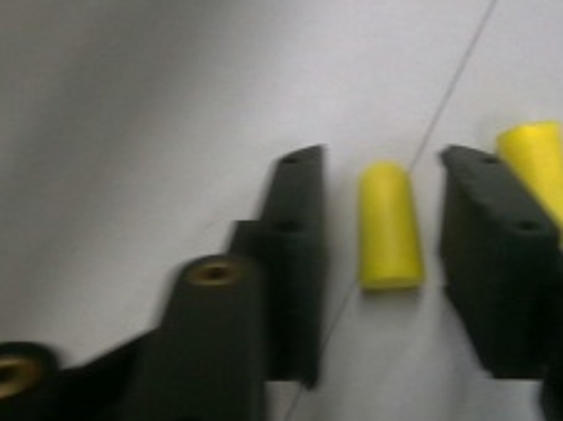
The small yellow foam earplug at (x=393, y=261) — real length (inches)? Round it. 1
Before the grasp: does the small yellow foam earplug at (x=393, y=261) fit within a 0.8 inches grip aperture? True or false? true
